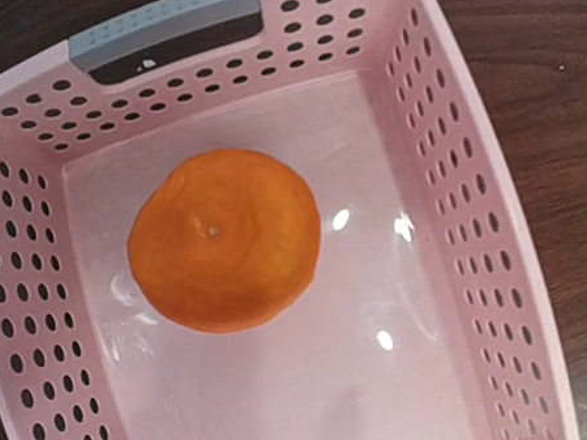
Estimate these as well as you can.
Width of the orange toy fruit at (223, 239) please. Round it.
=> Roughly 8 centimeters.
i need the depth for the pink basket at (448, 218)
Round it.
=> About 20 centimeters from the camera.
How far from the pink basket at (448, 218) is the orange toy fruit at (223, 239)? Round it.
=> Roughly 10 centimeters.
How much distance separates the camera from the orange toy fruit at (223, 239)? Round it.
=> The orange toy fruit at (223, 239) sits about 16 centimeters away.
